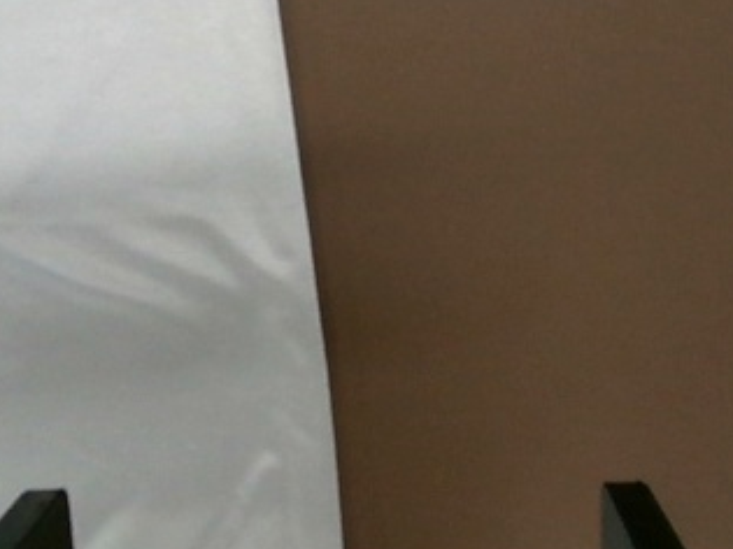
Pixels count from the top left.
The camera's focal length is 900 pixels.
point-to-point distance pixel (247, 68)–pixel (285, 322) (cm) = 15.6
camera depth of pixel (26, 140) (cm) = 53.9
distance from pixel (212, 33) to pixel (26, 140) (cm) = 13.0
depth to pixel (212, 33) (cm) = 51.7
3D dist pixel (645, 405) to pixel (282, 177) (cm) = 26.8
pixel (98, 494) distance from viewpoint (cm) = 60.1
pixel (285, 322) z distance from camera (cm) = 56.4
